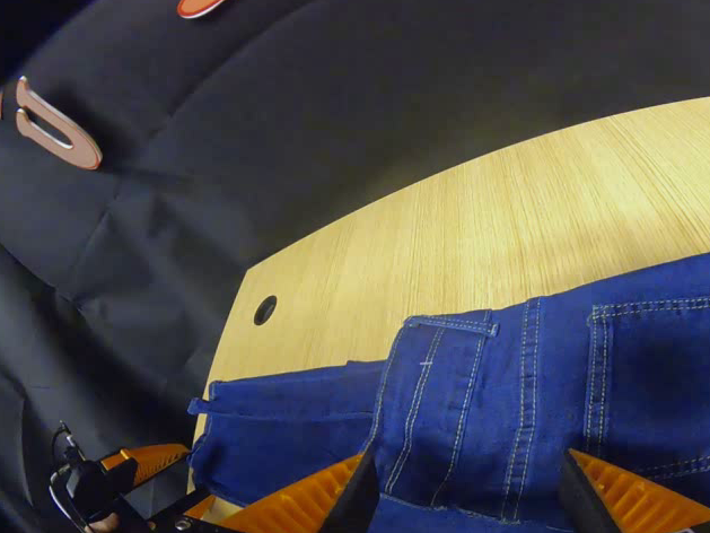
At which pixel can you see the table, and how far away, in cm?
x=637, y=189, 24.8 cm
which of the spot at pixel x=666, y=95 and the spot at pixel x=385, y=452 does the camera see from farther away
The spot at pixel x=666, y=95 sits farther back.
